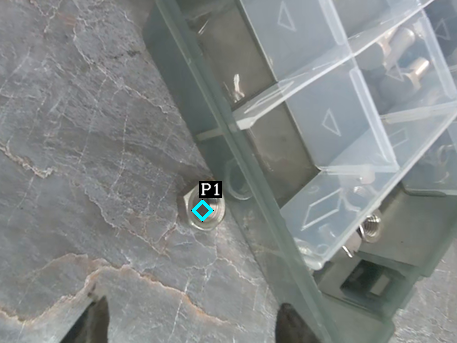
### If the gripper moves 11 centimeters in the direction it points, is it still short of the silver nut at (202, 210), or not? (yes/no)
No.

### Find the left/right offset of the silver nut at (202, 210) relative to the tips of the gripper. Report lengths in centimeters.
Right by 0.8 centimeters.

